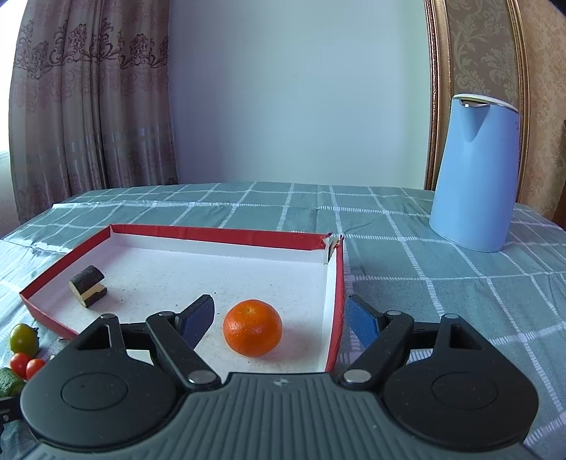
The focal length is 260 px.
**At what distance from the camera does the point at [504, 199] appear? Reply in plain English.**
In this image, the depth of the point at [504, 199] is roughly 0.28 m.

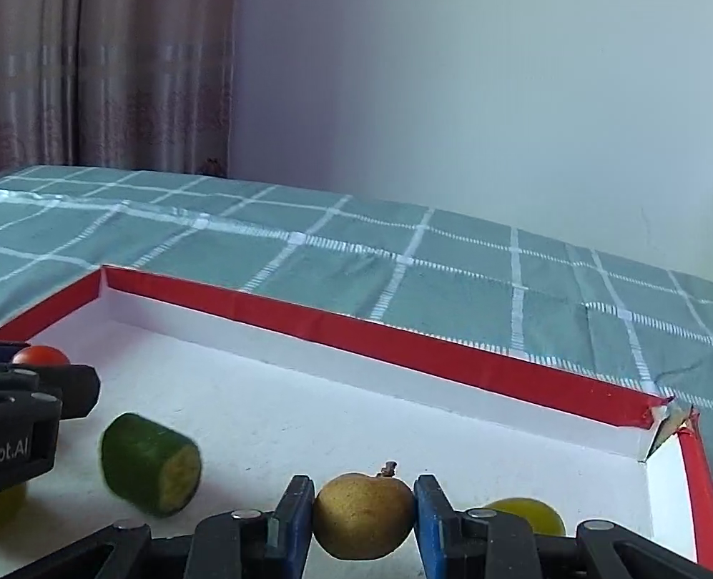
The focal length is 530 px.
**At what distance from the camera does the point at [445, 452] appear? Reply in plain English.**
In this image, the depth of the point at [445, 452] is roughly 0.22 m.

